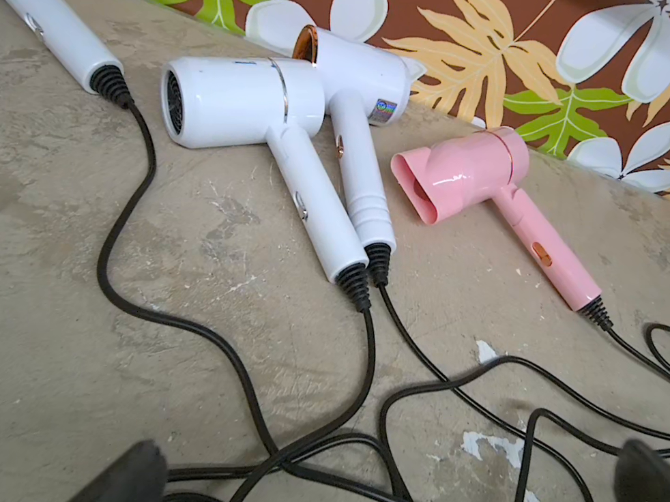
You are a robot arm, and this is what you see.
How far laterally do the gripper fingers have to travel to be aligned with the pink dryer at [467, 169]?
6.7 centimetres to the right
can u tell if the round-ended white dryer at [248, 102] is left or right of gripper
Left
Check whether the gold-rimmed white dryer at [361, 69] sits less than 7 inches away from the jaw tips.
Nope
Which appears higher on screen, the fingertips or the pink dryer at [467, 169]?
The pink dryer at [467, 169]
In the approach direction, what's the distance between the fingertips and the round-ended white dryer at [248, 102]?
28.8 centimetres
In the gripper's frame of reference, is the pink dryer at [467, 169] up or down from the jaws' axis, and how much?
7.4 centimetres down
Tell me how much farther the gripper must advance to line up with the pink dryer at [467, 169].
33.5 centimetres
